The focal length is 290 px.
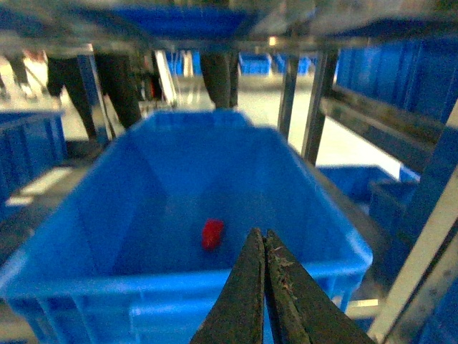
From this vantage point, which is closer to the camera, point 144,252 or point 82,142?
point 144,252

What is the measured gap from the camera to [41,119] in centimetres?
89.6

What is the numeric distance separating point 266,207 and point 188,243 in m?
0.19

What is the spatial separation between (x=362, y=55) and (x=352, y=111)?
183 mm

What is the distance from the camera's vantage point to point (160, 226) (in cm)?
58.2

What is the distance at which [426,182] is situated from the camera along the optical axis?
35.2cm

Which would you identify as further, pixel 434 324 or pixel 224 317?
pixel 434 324

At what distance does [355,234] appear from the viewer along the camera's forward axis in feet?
0.95

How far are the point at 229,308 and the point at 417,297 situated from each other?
55.2 cm

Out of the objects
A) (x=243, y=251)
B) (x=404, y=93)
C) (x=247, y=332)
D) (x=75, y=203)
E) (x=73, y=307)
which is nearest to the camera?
(x=247, y=332)

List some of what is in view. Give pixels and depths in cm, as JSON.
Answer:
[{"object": "red block", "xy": [212, 234], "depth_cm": 51.8}]

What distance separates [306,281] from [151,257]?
0.47 m

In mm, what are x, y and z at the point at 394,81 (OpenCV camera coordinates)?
(403, -244, 709)

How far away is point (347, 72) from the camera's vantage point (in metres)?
0.93

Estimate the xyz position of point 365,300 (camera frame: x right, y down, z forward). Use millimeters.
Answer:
(202, 184, 436)

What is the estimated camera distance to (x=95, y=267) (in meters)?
0.39

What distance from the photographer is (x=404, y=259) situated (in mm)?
393

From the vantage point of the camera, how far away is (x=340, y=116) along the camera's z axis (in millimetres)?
880
